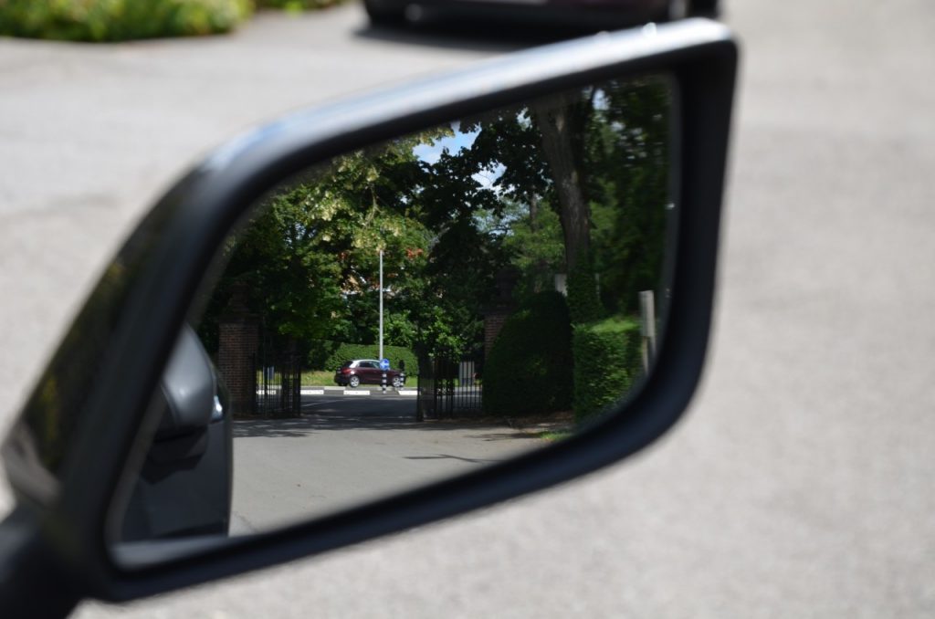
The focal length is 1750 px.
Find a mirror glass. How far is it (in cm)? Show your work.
Position in the image: (419, 313)
Endpoints: (115, 514), (676, 145)
Span in pixels = sqrt((676 - 115)^2 + (514 - 145)^2) = 671 px
Real span: about 18.5 cm
Depth = focal length * real span / span in pixels = 1750 * 18.5 / 671 = 48.2 cm
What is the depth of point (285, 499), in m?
0.463
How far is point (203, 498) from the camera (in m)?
0.455
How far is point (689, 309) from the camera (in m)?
0.535
